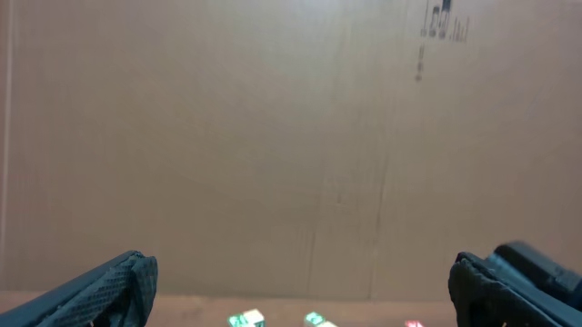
- the spot at [368, 233] z distance from camera: 67.3 centimeters
- the spot at [203, 293] z distance from camera: 64.8 centimeters
- viewer distance to the spot at [201, 127]: 61.3 centimeters
- the spot at [207, 285] distance from lens: 64.7 centimeters
- measured depth of the spot at [546, 115]: 69.2 centimeters
- the spot at [552, 113] distance from viewpoint: 69.3 centimeters
- the spot at [519, 208] camera range: 71.0 centimeters
